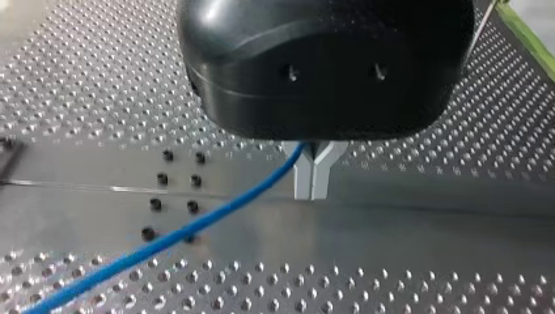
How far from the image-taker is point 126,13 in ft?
1.853

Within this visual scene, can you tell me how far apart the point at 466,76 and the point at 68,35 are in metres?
0.540

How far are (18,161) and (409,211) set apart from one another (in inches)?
13.88

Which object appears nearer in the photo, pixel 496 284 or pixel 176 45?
pixel 496 284

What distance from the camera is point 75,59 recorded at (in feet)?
1.543

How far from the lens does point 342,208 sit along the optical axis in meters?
0.362

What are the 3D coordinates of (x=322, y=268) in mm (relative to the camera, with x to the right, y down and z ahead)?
(32, 79, 315)

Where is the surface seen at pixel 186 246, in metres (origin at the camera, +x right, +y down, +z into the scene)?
(-0.075, 0.061, 0.313)

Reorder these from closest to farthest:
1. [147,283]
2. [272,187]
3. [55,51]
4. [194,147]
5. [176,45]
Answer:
[147,283] < [272,187] < [194,147] < [55,51] < [176,45]

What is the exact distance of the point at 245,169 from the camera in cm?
38.0

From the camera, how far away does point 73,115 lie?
401 millimetres

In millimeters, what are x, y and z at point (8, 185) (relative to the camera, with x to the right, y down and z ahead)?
(-227, 13, 331)

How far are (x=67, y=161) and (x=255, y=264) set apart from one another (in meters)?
0.196

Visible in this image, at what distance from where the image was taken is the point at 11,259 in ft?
0.936

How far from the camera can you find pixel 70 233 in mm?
307

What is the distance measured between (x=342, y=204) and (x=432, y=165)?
0.406 feet

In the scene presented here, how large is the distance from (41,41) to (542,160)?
2.004 ft

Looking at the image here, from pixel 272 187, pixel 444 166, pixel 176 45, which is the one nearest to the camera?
pixel 272 187

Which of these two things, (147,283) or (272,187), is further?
(272,187)

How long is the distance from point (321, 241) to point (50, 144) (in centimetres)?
26.3

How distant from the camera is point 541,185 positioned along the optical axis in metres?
0.424

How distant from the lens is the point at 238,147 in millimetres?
404

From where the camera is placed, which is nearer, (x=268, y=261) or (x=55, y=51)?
(x=268, y=261)
